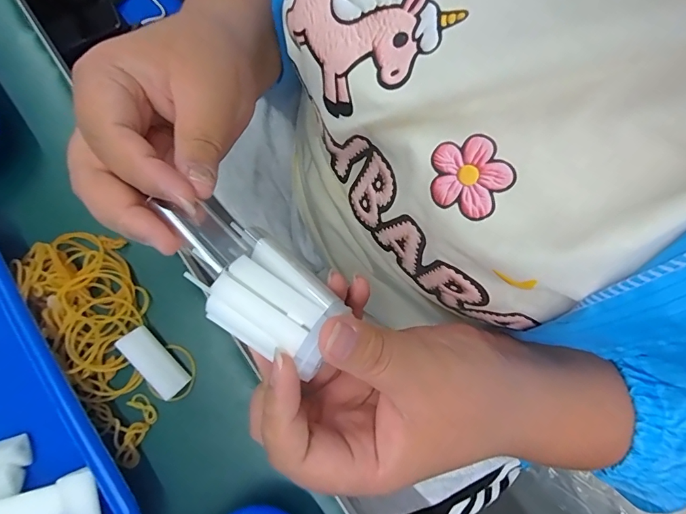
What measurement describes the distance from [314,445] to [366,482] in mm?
29

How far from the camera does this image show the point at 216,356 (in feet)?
0.856

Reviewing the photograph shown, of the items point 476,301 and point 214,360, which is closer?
point 476,301

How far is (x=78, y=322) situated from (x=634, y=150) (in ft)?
0.958

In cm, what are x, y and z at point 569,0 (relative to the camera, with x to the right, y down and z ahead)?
(7.8, -8.9, 15.2)

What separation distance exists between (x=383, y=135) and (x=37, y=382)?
0.816 feet

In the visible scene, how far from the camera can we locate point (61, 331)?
0.816 ft

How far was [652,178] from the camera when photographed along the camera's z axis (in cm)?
14.6

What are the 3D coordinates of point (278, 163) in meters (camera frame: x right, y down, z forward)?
(-0.063, -0.090, 0.409)

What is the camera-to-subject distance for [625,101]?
152 millimetres

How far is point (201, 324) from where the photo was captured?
0.265 metres

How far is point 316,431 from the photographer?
180mm

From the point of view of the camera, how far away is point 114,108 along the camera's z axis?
0.181m

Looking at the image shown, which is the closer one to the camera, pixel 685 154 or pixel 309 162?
pixel 685 154

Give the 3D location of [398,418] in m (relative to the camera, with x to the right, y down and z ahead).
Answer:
(0.024, 0.071, 0.188)

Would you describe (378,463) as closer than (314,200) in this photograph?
Yes

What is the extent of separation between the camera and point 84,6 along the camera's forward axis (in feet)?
2.002

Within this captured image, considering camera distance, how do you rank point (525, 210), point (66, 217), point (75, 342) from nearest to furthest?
point (525, 210) < point (75, 342) < point (66, 217)

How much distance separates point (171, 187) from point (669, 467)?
10.79 inches

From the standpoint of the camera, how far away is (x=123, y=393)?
25.3 cm

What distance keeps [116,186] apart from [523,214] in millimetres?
175

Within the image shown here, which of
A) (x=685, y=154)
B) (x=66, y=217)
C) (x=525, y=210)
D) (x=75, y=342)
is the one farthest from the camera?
(x=66, y=217)

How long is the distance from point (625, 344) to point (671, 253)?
52mm
